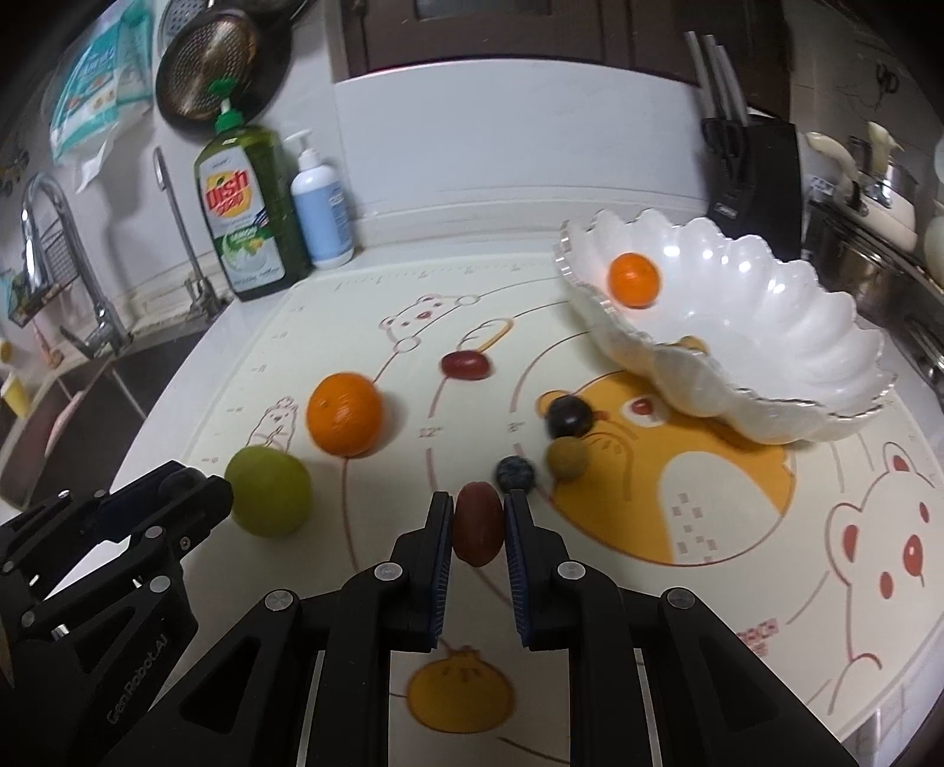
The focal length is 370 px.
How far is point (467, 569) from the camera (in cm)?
15.4
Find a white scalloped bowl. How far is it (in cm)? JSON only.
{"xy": [783, 329], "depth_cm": 24.9}
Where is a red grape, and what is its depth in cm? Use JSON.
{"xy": [477, 521], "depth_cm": 11.1}
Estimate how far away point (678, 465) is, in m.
0.182
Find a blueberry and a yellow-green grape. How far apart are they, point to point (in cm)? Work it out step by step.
Blueberry: at (514, 471), depth ~ 17.4 cm
Yellow-green grape: at (565, 456), depth ~ 17.4 cm
Offset across the image ~ 2.6 cm
Depth offset = 17.4 - 17.4 = 0.0 cm
Straight-line distance = sqrt(offset across the image**2 + depth offset**2) = sqrt(2.6**2 + 0.0**2) = 2.6 cm
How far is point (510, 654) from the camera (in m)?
0.125
